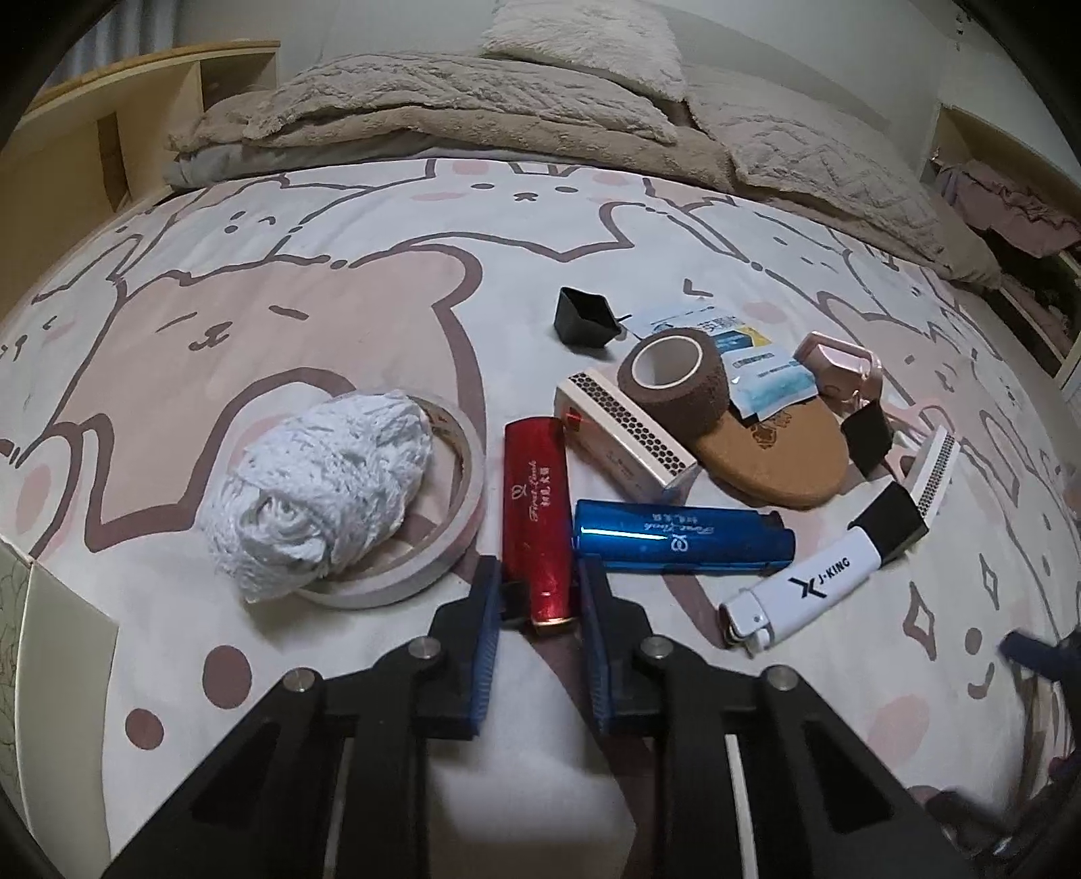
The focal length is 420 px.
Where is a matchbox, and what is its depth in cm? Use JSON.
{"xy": [625, 429], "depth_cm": 14.0}
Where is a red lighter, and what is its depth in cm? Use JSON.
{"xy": [538, 517], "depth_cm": 12.8}
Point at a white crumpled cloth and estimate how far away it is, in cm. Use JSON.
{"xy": [323, 505], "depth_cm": 9.3}
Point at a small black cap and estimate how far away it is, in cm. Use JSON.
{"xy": [584, 318], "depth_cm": 18.6}
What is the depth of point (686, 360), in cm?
14.7
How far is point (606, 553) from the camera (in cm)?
12.4
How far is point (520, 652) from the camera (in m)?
0.11
